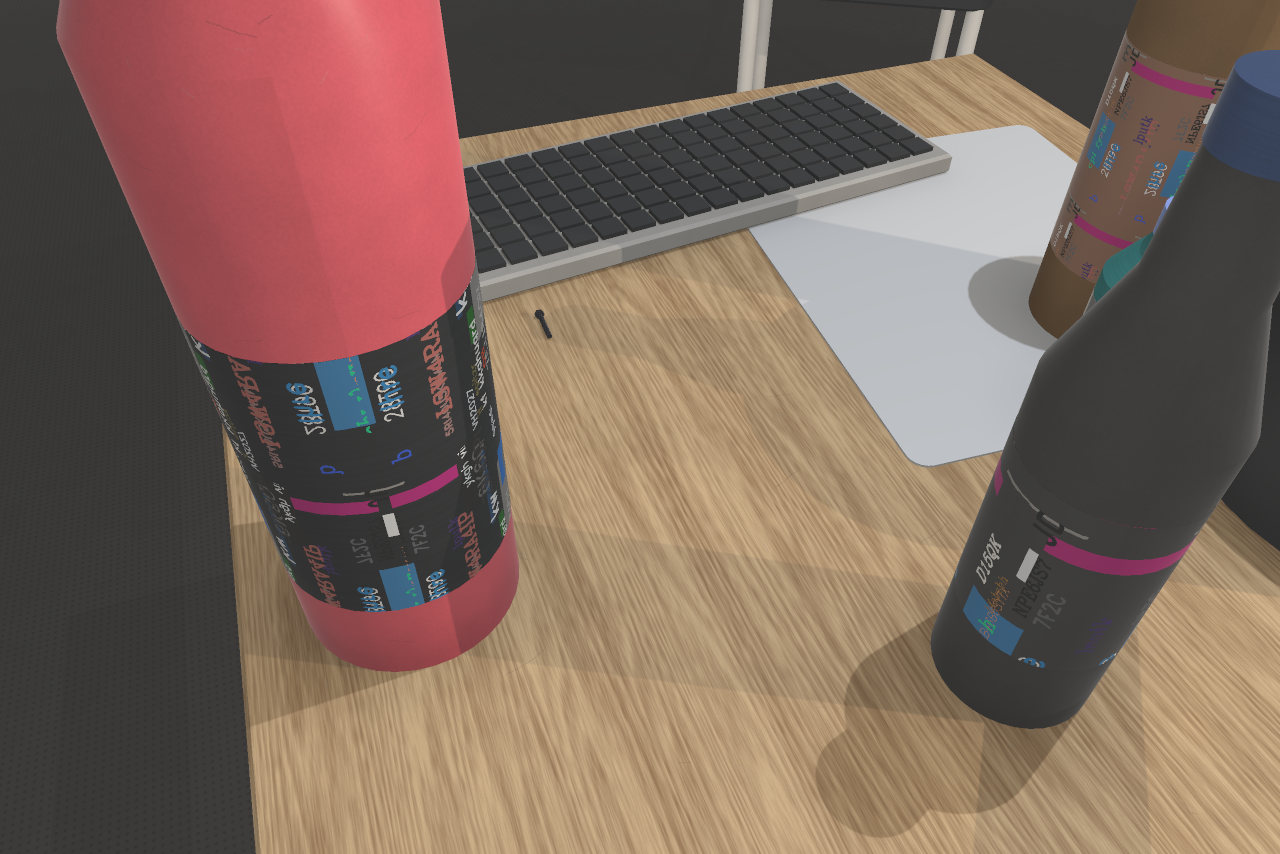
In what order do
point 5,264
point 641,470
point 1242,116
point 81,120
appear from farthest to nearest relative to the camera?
point 81,120 → point 5,264 → point 641,470 → point 1242,116

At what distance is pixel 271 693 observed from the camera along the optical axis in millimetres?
350

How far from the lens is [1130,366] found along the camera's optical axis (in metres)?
0.24

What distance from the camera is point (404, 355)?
25.9 cm

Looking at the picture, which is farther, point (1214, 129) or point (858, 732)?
point (858, 732)

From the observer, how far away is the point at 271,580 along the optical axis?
38.7 centimetres

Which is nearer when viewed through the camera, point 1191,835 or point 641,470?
point 1191,835

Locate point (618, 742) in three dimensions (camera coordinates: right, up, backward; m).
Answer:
(-0.008, -0.114, -0.336)

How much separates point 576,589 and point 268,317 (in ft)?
0.62

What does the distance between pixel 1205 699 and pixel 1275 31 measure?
265 millimetres

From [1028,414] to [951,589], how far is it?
9.4cm

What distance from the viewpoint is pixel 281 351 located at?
9.65 inches

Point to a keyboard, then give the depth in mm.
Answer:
(682, 183), 585 mm

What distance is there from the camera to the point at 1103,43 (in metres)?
2.55

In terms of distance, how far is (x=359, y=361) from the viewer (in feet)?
0.83

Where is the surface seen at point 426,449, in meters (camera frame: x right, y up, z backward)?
(-0.066, -0.007, -0.286)

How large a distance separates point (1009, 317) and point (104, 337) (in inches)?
62.37

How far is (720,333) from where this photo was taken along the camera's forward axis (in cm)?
50.6
